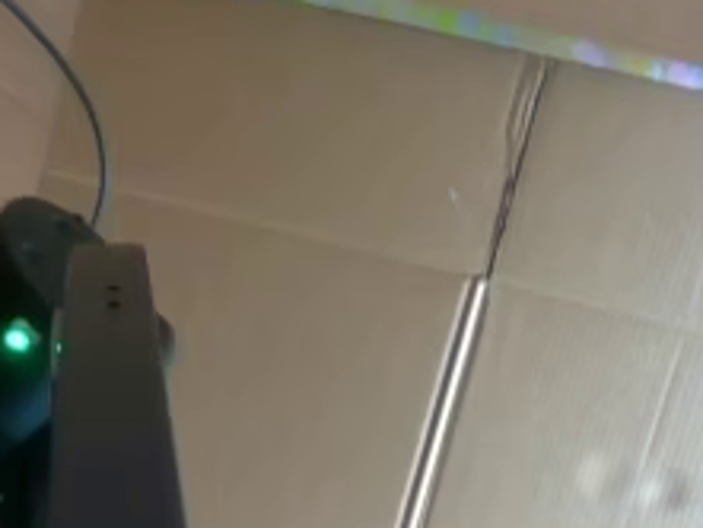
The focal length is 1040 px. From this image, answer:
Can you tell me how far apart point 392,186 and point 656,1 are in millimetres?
278

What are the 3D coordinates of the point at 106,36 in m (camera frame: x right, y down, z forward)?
(-0.244, -0.226, 1.030)

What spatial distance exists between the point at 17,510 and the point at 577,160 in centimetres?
83.8

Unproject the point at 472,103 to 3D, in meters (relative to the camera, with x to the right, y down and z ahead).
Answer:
(0.107, -0.149, 1.050)

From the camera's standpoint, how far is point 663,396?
1.057 meters

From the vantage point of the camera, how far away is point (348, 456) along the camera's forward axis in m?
1.032

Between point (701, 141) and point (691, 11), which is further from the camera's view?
point (701, 141)

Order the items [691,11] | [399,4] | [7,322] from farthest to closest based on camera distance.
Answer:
[399,4] → [691,11] → [7,322]

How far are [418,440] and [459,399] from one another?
0.056m

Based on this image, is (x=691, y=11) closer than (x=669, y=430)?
Yes

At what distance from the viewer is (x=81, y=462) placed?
0.272ft

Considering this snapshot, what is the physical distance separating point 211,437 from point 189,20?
1.352 ft

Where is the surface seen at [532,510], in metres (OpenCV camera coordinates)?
(0.172, 0.241, 1.045)

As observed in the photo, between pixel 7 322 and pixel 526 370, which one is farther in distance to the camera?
pixel 526 370

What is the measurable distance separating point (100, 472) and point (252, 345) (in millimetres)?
952

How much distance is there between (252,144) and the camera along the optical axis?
3.400ft

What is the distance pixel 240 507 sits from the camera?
102.3cm

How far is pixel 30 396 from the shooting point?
27.4cm

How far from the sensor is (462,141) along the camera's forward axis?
1048 mm

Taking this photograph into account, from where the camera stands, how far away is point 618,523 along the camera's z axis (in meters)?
1.051

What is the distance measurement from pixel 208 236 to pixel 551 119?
341mm

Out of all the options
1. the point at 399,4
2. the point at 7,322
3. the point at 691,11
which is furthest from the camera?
the point at 399,4

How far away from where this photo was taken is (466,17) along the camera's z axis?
1.019m
